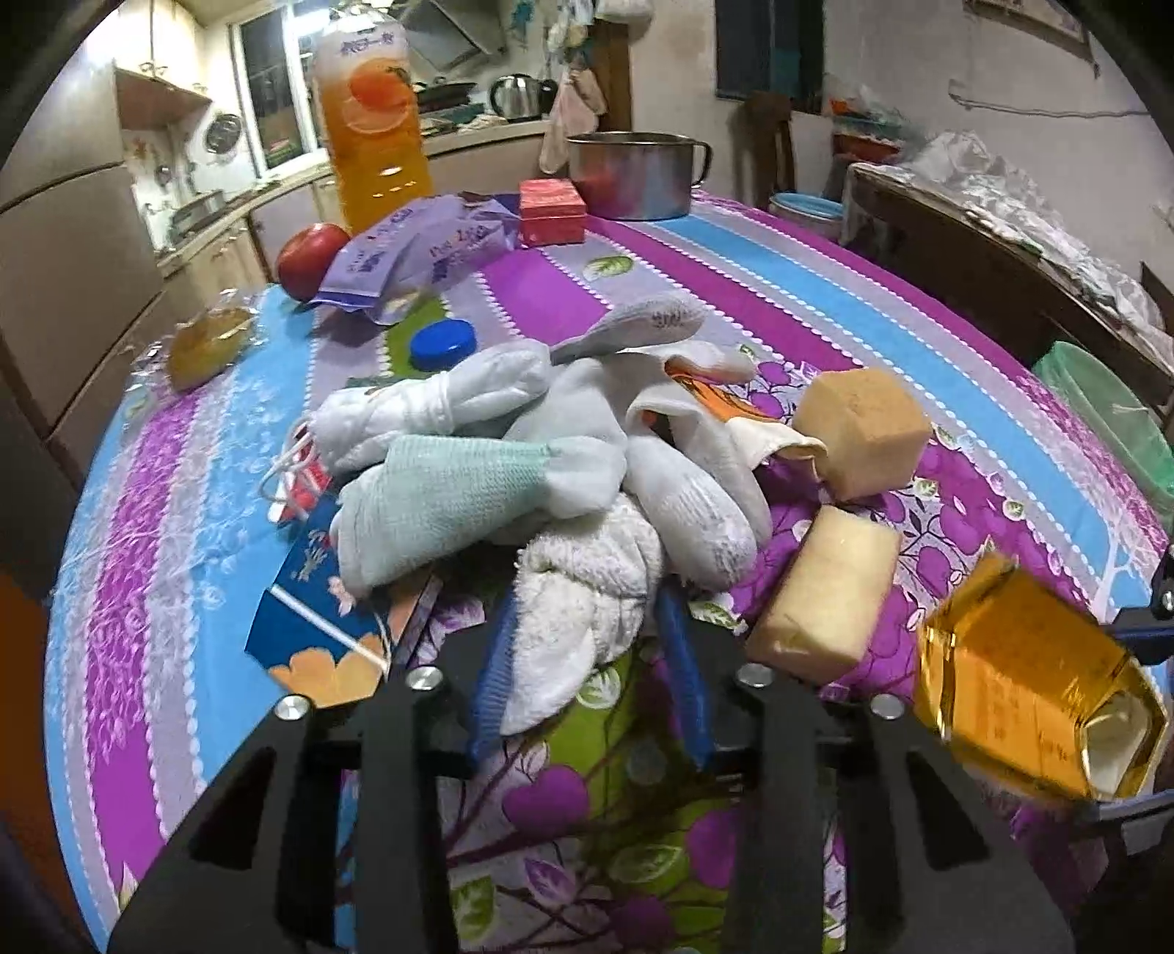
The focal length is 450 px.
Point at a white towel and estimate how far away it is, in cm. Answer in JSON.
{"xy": [580, 617], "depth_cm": 10.4}
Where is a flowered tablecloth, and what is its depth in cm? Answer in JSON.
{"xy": [808, 294], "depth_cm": 28.1}
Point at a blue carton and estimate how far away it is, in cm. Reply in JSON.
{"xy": [316, 610], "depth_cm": 11.7}
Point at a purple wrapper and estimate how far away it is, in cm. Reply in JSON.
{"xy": [419, 254], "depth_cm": 26.0}
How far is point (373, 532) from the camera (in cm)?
10.4
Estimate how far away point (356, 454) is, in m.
0.118
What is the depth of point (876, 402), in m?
0.135
